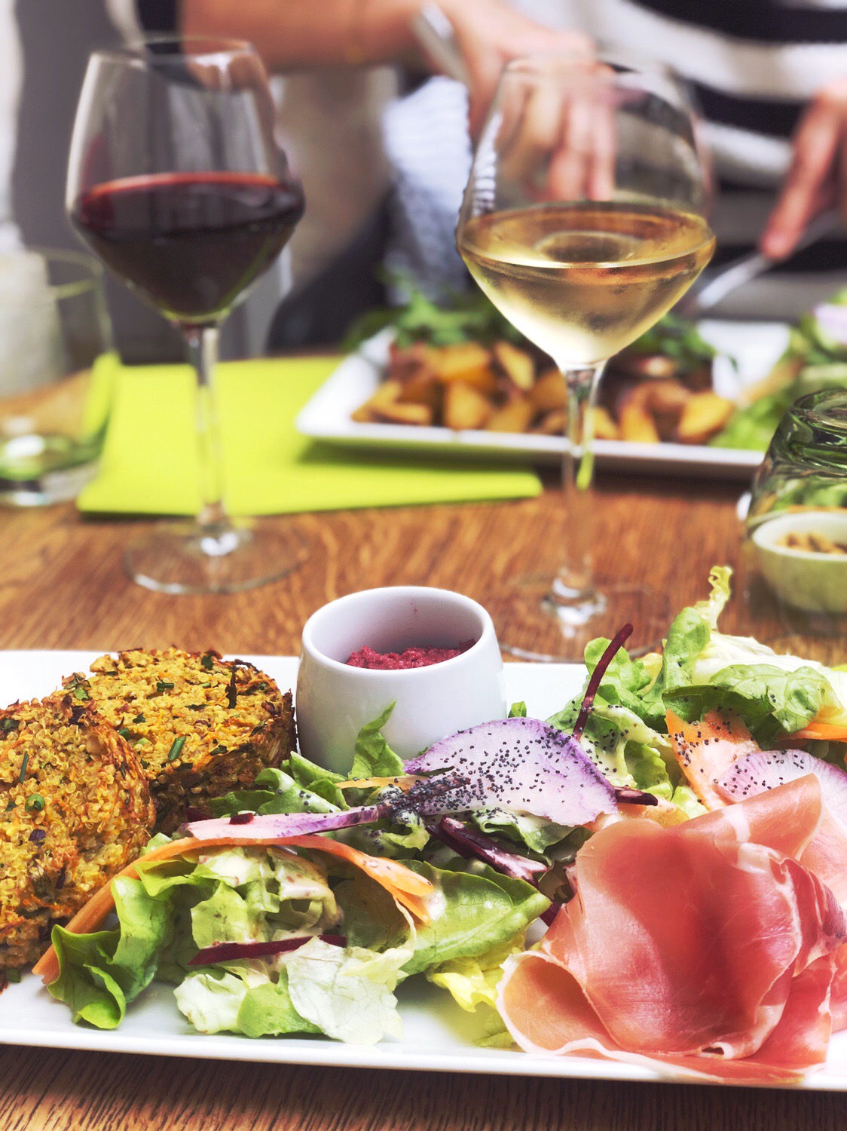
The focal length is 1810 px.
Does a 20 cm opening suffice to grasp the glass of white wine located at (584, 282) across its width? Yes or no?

Yes.

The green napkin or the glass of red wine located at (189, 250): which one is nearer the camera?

The glass of red wine.

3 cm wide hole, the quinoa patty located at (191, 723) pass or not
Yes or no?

No.

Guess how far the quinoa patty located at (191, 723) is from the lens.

Approx. 50.3 cm.

